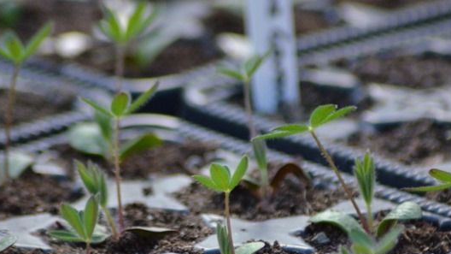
distance from camera to the hairy stem @ (9, 118) (millimetres)? A rough figure will do. Just the number.
=> 677
distance from camera to the small green sprout @ (16, 59) (millimetres)? A rough figure will do. Just the number.
=> 655
distance from camera to the surface at (271, 235) (millimetres)? A rough figure will do. Just the number.
=> 591
distance from camera to the surface at (43, 222) (millimetres)? A rough figure will do. Just the number.
=> 619
distance from camera to the surface at (59, 106) (millimetres)? A rough figure will do. Just the number.
=> 782
distance from camera to the surface at (161, 240) (millimetres)? A rough figure will do. Just the number.
=> 595
Give an estimate of the distance between the hairy stem @ (9, 118) and the small green sprout @ (16, 59). Measure in millimetres. A rough figure will do. Just the number.
=> 32
